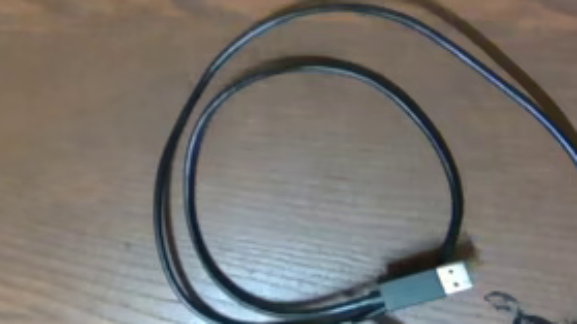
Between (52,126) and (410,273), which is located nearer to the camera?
(410,273)

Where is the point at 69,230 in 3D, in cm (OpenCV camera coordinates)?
(-12.7, 4.0, 37.5)

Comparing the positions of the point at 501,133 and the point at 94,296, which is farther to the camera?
the point at 94,296

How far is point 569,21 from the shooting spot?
32.6 cm

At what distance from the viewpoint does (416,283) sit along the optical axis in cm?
32.7

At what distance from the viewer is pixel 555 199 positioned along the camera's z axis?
33.0cm

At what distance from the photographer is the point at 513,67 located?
330 millimetres

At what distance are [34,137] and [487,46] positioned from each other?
245 millimetres

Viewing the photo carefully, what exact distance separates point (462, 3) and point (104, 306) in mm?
245

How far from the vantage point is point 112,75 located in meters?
0.366

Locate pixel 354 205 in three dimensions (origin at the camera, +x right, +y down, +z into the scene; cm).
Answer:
(3.0, 2.1, 34.6)

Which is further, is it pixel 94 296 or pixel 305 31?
pixel 94 296

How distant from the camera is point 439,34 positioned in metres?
0.315

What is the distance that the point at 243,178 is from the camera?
1.164 ft

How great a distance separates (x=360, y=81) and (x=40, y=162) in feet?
0.612

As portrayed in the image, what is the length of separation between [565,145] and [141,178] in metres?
0.204

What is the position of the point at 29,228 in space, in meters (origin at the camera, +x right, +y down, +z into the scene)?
(-0.153, 0.040, 0.379)

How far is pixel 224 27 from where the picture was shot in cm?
35.3

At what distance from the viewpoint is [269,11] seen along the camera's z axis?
0.348 m

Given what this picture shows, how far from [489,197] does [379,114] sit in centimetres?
6.2

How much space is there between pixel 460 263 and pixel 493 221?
2.7cm
